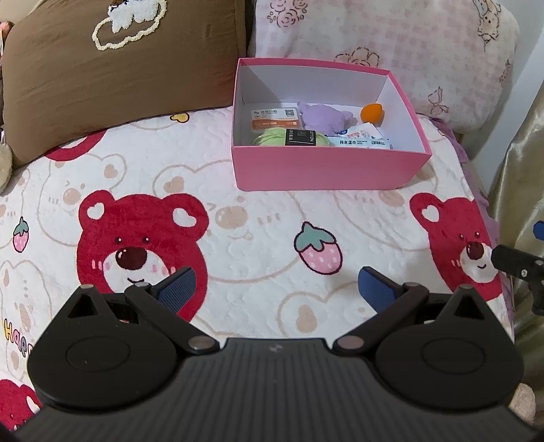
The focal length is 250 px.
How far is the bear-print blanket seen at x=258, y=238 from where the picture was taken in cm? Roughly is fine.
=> 36
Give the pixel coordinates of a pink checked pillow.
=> pink checked pillow not found
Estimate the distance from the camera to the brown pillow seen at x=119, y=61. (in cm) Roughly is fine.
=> 32
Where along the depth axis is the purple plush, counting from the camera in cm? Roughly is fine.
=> 42
